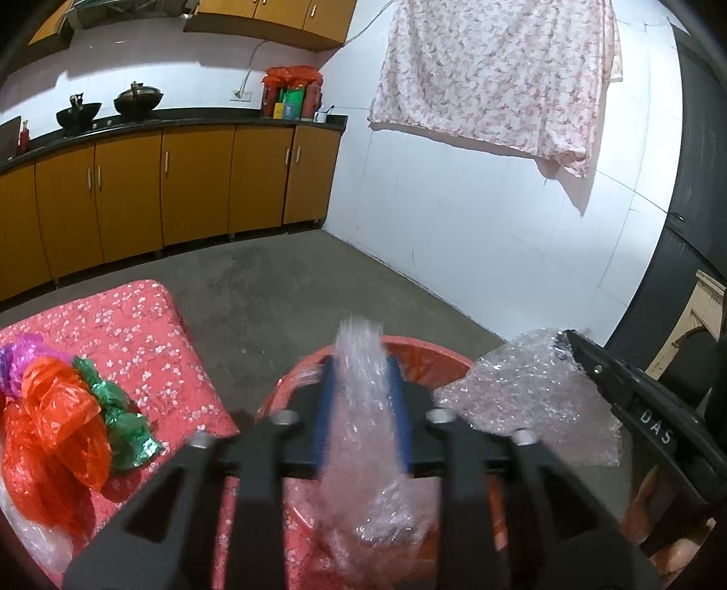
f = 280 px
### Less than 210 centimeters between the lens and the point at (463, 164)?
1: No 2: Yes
2

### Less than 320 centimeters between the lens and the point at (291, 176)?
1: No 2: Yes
2

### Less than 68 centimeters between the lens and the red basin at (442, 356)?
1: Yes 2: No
1

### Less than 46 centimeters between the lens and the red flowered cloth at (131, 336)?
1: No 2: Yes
2

